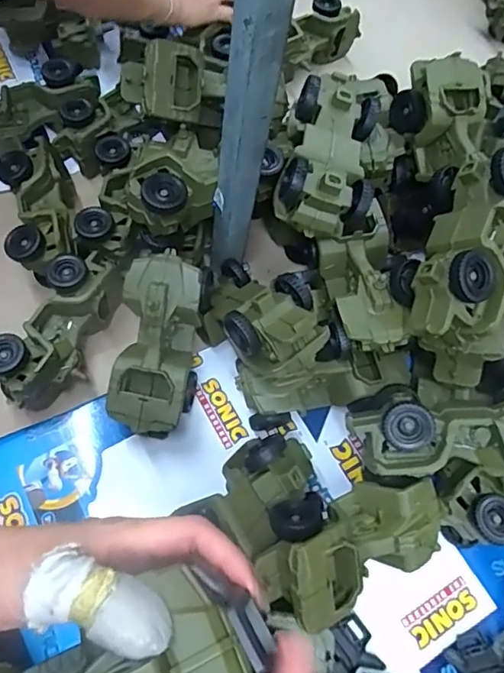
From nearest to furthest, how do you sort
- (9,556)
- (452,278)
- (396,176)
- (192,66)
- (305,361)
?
(9,556) → (452,278) → (305,361) → (192,66) → (396,176)

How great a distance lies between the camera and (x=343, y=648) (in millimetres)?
505

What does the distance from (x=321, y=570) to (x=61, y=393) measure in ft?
1.072

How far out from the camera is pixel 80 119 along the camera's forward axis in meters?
0.656

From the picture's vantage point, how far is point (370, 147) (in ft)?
1.899

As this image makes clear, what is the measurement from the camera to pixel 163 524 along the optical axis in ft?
0.802

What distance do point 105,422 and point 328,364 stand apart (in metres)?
0.250

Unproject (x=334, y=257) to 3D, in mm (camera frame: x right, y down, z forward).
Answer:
(86, -84, 556)

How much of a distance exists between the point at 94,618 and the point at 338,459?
41.8cm

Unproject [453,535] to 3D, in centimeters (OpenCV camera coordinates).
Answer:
(20.3, 20.2, 55.8)

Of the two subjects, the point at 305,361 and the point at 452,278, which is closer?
the point at 452,278

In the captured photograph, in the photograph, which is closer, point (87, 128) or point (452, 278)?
point (452, 278)

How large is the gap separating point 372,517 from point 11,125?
0.635 m

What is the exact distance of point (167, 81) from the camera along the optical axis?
0.519 metres

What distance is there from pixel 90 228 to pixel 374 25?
2.162ft

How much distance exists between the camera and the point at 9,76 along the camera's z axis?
2.586ft

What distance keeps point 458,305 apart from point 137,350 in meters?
0.316

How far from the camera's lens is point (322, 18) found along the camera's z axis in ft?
2.510

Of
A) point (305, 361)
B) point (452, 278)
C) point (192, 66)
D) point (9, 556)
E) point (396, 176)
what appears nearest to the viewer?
point (9, 556)

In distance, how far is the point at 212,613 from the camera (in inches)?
8.77

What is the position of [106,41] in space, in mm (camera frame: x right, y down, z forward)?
(-234, -473, 805)

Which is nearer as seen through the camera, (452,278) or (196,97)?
(452,278)

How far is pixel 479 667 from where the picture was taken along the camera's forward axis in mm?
507
